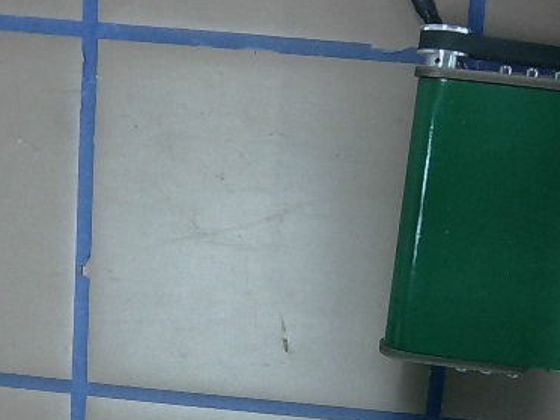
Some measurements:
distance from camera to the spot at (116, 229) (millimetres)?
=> 465 mm
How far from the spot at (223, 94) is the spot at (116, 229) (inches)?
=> 4.5 in
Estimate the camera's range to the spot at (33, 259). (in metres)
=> 0.474 m
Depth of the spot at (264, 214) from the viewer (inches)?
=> 17.8 in
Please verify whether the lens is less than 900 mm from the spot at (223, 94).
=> Yes
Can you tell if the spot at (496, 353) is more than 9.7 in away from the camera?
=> Yes
